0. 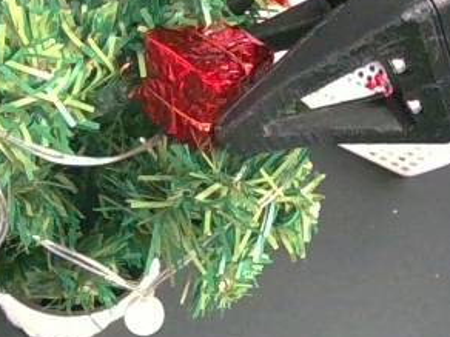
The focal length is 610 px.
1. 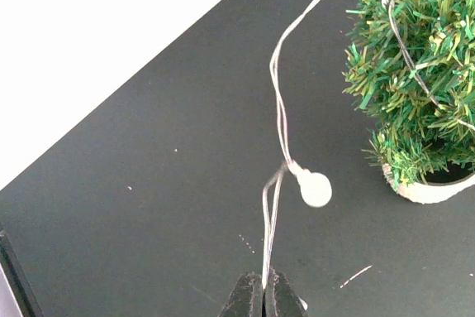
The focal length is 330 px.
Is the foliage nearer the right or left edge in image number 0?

Left

